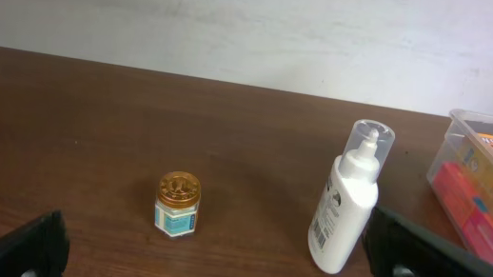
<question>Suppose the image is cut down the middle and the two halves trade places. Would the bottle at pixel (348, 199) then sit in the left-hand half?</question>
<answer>Yes</answer>
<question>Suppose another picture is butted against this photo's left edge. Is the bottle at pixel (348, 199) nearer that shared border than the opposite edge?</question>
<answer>No</answer>
